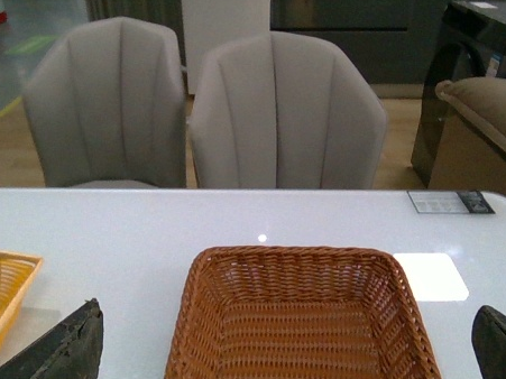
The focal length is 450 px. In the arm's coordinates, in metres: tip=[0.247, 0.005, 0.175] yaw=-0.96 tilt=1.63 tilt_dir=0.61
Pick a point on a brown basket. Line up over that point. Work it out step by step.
Brown basket: at (302, 369)
Going straight down, the gripper lands: below the image
Offset right in the image ≈ 0.041 m
Offset up in the image ≈ 0.274 m
Image right, in the arm's axes = (cos(yaw), sin(yaw)) = (cos(-0.96), sin(-0.96)) = (0.574, -0.819)
Image up, in the arm's axes = (-sin(yaw), cos(yaw)) = (0.819, 0.574)
Move = offset right · image right + offset up · image up = 0.041 · (0.574, -0.819) + 0.274 · (0.819, 0.574) = (0.248, 0.124) m
Goal = tip + move = (0.247, 0.005) + (0.248, 0.124) = (0.495, 0.129) m
Length of the move = √(0.248² + 0.124²) = 0.277 m
Lined up to begin with (within 0.02 m)? 0.277 ≥ 0.02, so no
